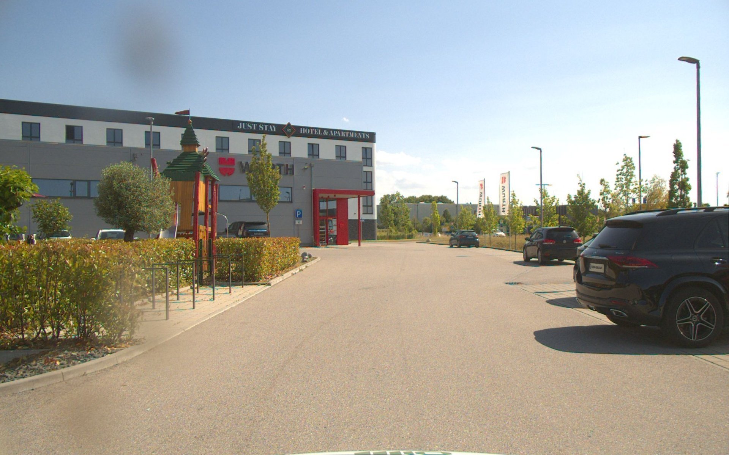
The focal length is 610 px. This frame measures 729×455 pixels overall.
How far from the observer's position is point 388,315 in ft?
34.5

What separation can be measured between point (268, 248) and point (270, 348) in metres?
9.21

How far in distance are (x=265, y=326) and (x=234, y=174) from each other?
37.4m

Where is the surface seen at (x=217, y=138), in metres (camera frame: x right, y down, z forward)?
(-18.78, -9.94, 75.13)

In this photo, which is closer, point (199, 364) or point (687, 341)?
point (199, 364)

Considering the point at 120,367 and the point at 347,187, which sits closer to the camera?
the point at 120,367

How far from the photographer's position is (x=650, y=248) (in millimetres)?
8209

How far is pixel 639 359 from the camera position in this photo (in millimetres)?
7109

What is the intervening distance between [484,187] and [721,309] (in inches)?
2303

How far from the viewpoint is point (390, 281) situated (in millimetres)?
17343

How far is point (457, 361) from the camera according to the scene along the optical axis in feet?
22.7

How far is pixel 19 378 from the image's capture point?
597 cm

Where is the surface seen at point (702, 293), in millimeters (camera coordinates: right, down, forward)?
(4319, 866, 7977)

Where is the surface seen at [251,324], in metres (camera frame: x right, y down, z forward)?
(-1.82, 1.47, 9.40)

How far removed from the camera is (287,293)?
1417cm

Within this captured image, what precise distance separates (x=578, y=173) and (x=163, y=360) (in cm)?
3756

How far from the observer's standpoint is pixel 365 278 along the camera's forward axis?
18.4 meters

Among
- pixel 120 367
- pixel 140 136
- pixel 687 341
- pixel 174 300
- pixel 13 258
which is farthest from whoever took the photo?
pixel 140 136

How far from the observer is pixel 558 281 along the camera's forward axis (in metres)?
17.0

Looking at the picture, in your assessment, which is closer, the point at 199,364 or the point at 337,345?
the point at 199,364

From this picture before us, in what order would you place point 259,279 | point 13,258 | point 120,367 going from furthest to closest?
point 259,279
point 13,258
point 120,367

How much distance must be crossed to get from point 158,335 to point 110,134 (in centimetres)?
6749

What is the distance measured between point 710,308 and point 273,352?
5.72 metres
